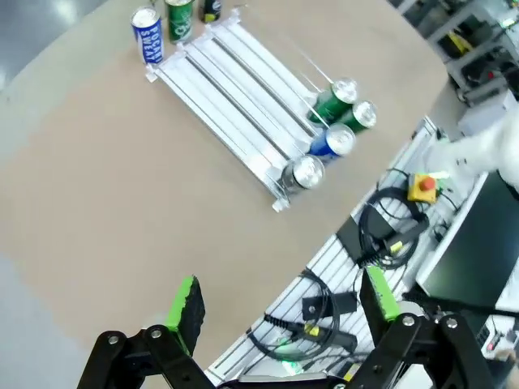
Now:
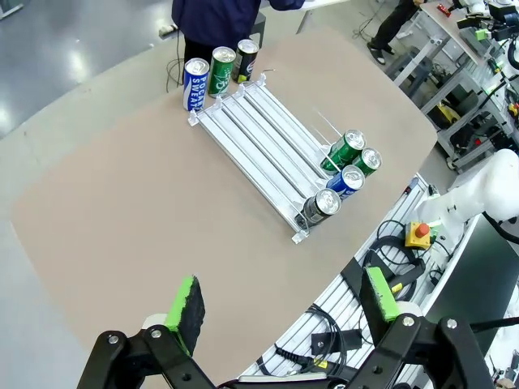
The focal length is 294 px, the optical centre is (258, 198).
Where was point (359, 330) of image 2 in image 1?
[354, 292]
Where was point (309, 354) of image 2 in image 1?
[300, 319]
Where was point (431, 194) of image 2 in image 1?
[439, 138]
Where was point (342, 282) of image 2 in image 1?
[336, 241]
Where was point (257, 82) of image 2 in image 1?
[229, 19]
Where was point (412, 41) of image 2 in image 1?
out of view
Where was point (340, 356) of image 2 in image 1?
[333, 321]
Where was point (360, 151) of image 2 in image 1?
[351, 105]
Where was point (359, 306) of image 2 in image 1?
[354, 267]
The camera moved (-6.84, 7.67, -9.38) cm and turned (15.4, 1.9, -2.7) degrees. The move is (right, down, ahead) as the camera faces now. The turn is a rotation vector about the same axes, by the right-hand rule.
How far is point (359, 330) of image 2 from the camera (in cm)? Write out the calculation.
Match in image 1: (354, 292)
Lens distortion: too large to triangulate
Depth by eye ≈ 73.0 cm
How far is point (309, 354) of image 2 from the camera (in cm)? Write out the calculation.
Match in image 1: (300, 319)
Lens distortion: too large to triangulate
Depth by eye ≈ 68.8 cm
